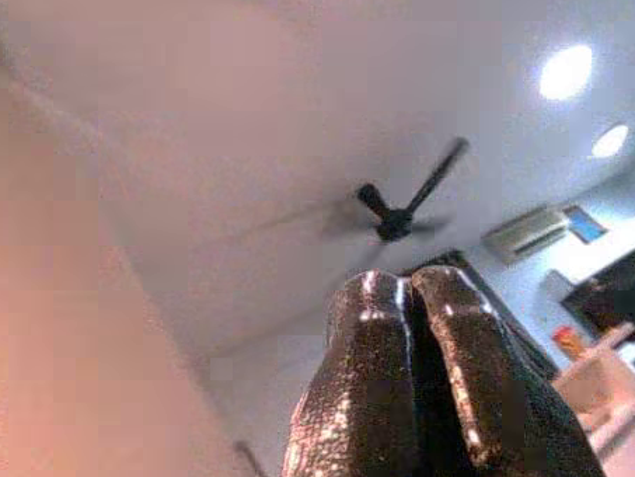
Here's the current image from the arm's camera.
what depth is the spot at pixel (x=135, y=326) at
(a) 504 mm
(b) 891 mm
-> b
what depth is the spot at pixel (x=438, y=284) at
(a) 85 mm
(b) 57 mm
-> a
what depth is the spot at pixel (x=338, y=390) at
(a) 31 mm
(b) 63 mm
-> b
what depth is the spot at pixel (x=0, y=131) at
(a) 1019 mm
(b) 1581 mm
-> a
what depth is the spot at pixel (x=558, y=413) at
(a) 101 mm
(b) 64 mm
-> b
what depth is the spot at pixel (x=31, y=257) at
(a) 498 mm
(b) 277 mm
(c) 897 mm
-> c
